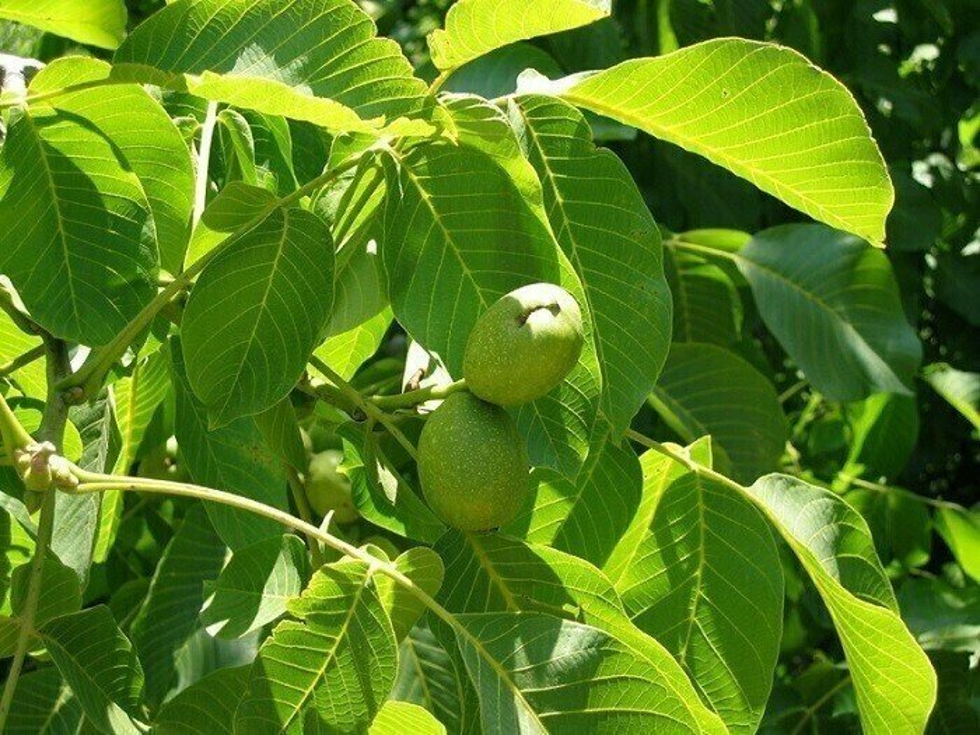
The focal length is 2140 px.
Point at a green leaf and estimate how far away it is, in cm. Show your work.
Pixel: (752, 125)
Edge pixels: (536, 80), (889, 181)
Apparent span = sqrt((889 - 536)**2 + (181 - 80)**2) = 367 px
True span ~ 12.1 cm
Distance = focal length * true span / apparent span = 2140 * 12.1 / 367 = 70.6 cm
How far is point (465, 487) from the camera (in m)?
0.704
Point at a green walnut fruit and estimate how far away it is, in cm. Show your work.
Pixel: (472, 464)
Edge pixels: (457, 394), (487, 529)
Apparent span = sqrt((487 - 457)**2 + (529 - 394)**2) = 138 px
True span ~ 4.6 cm
Distance = focal length * true span / apparent span = 2140 * 4.6 / 138 = 71.3 cm
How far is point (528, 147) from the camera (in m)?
0.744
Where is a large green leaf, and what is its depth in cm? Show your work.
Pixel: (584, 384)
Edge pixels: (486, 101), (578, 471)
Apparent span = sqrt((578 - 486)**2 + (471 - 101)**2) = 381 px
True span ~ 13.0 cm
Distance = focal length * true span / apparent span = 2140 * 13.0 / 381 = 73.0 cm
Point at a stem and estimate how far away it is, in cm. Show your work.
Pixel: (268, 513)
Edge pixels: (74, 468), (472, 636)
Apparent span = sqrt((472 - 74)**2 + (636 - 468)**2) = 432 px
True span ~ 13.8 cm
Distance = focal length * true span / apparent span = 2140 * 13.8 / 432 = 68.4 cm
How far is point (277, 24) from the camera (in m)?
0.704
